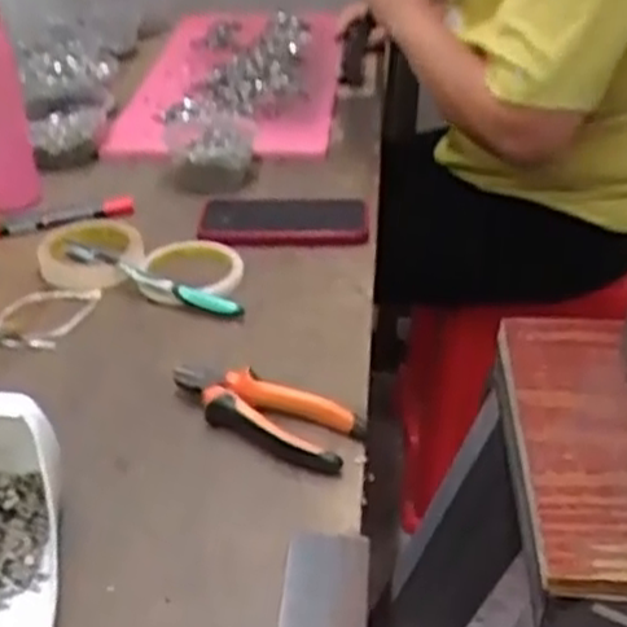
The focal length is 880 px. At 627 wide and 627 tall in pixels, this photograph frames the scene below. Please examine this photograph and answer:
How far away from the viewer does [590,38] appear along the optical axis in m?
1.052

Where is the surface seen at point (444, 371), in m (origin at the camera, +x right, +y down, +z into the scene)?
(0.207, 0.091, 1.403)

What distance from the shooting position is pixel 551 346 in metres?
0.774

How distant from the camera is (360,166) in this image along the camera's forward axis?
1004 mm

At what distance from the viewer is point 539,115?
1.056 metres

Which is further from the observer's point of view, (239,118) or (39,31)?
(39,31)

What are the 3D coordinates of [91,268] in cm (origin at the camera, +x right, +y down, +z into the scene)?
(-20.0, -4.0, 78.7)

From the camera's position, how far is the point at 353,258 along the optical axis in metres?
0.835

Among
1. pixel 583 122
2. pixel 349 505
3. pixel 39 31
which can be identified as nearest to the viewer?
pixel 349 505

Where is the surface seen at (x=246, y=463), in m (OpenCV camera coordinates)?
(-0.046, 0.102, 0.599)

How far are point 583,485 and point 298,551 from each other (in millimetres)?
231

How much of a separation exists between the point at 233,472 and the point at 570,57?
71.8 centimetres

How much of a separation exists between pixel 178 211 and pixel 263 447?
1.496 feet

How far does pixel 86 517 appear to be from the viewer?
0.558m

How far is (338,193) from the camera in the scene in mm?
994

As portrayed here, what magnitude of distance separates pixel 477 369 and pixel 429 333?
9.2 cm

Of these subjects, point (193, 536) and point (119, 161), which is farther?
point (119, 161)

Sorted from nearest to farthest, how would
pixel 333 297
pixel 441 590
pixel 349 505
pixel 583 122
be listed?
pixel 349 505 < pixel 333 297 < pixel 441 590 < pixel 583 122

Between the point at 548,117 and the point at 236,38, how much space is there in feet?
1.689

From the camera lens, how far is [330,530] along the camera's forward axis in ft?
1.793

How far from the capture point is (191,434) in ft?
2.056

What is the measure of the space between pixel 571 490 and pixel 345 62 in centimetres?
75.6

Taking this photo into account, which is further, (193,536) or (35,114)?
(35,114)
